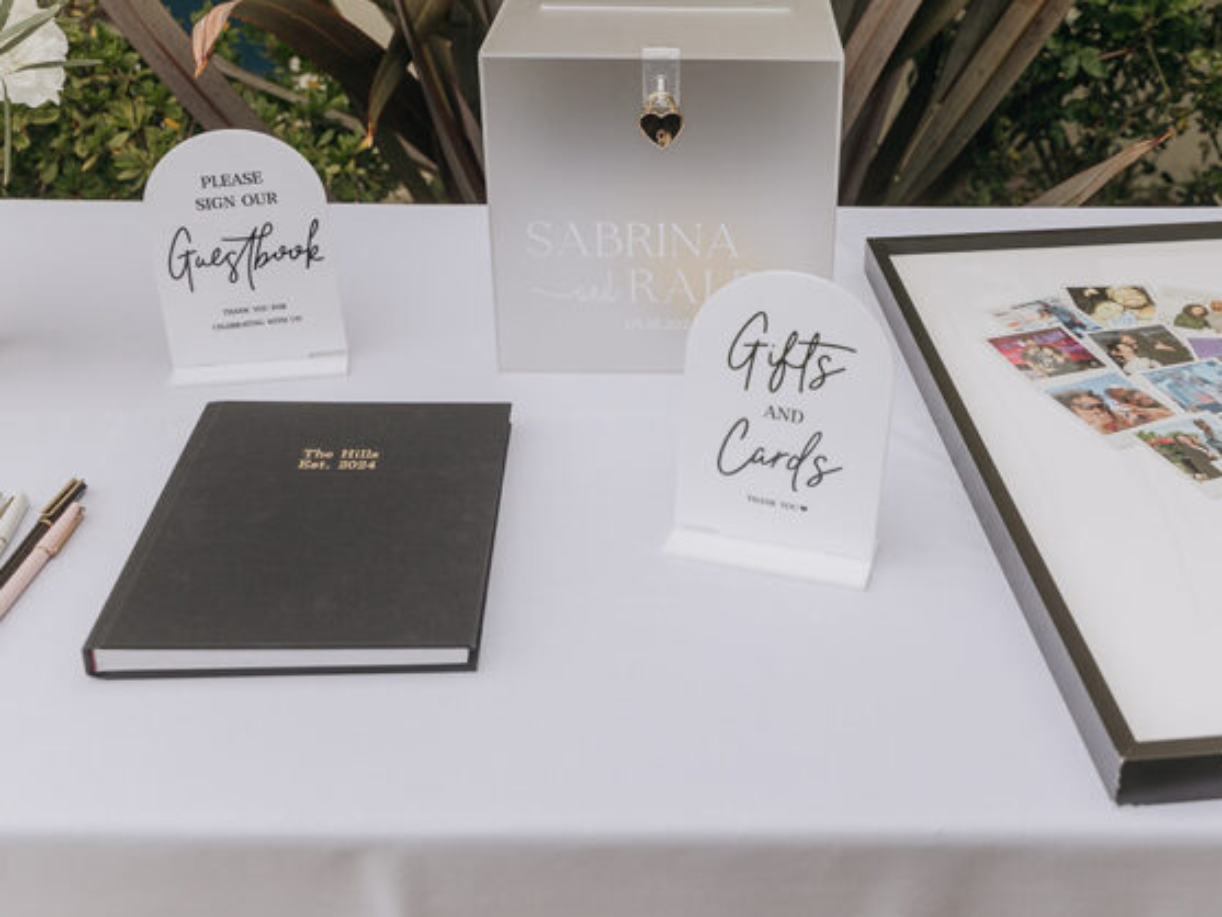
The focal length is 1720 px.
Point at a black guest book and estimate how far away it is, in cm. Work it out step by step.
Location: (314, 542)
Edge pixels: (88, 632), (499, 479)
Size in the image = √((499 - 88)² + (632 - 479)²) = 439 px
True size ≈ 26.7 cm
Distance from the camera = focal length × true size / size in the image = 1720 × 26.7 / 439 = 104.6 cm
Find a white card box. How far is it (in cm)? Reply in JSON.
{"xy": [628, 191], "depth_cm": 120.7}
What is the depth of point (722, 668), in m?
0.98
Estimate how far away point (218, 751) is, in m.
0.93
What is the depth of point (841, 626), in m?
1.02
